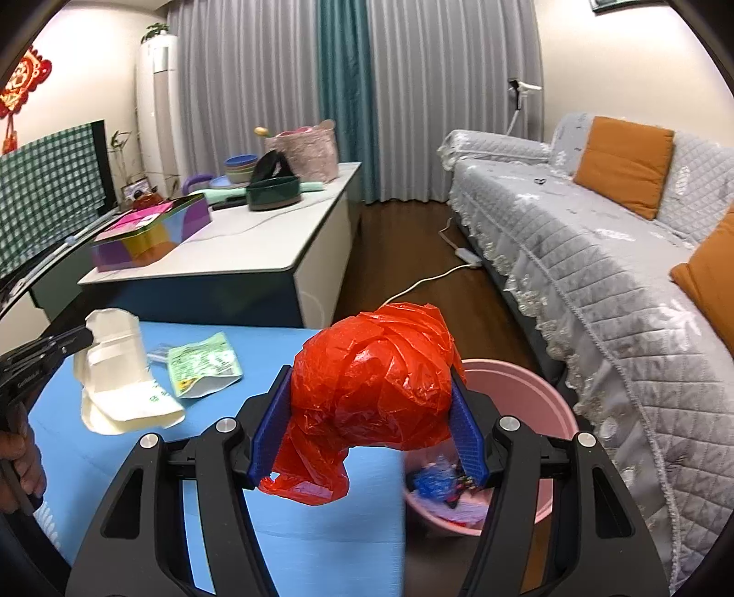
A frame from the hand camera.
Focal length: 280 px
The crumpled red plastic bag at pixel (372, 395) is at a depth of 9 centimeters.
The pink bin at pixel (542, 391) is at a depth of 33 centimeters.
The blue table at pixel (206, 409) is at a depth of 28 centimeters.
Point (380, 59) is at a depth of 145 centimeters.
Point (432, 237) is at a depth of 148 centimeters.
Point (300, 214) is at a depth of 55 centimeters.
